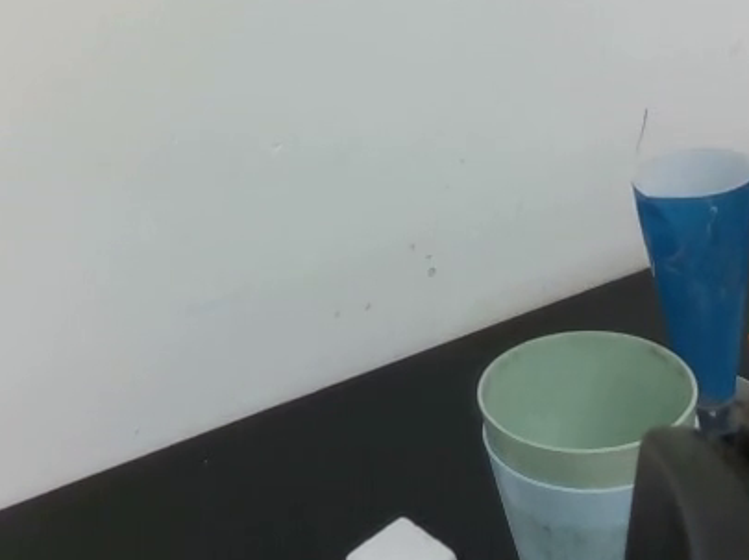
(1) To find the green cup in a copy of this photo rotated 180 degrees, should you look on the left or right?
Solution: left
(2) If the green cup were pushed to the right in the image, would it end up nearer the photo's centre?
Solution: no
